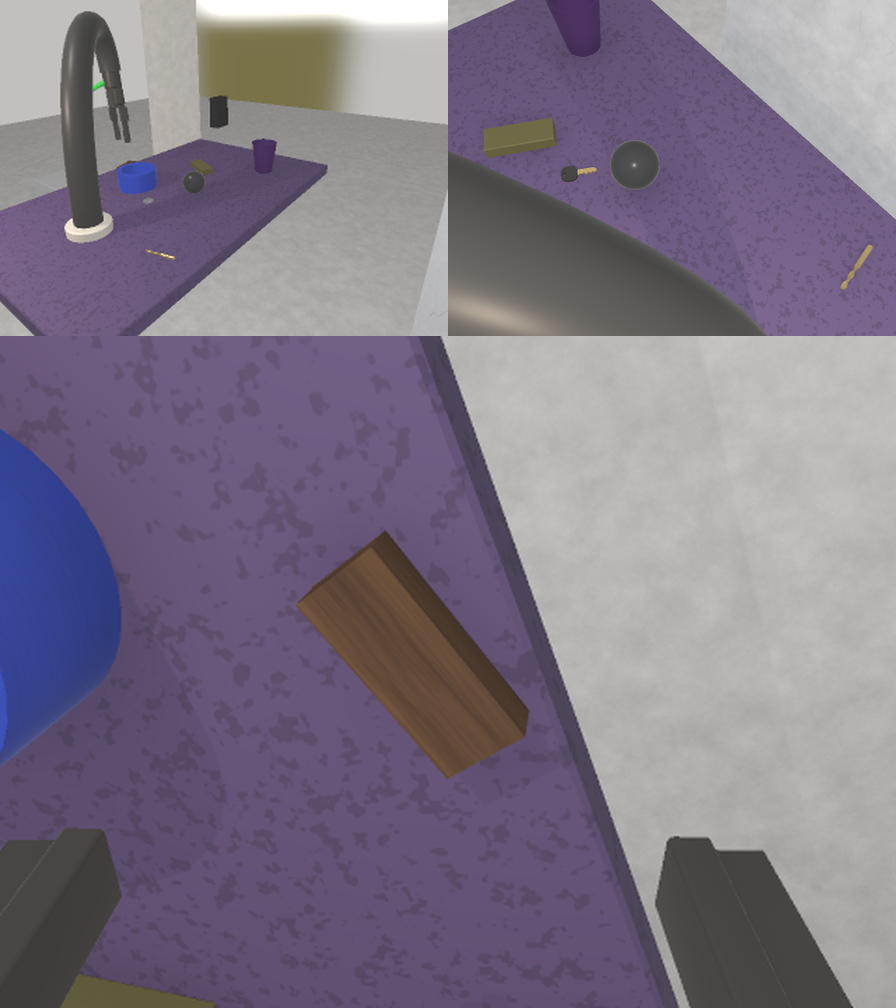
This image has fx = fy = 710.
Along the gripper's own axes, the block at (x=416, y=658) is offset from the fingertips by 0.2 centimeters right, 0.6 centimeters up and 7.0 centimeters forward.
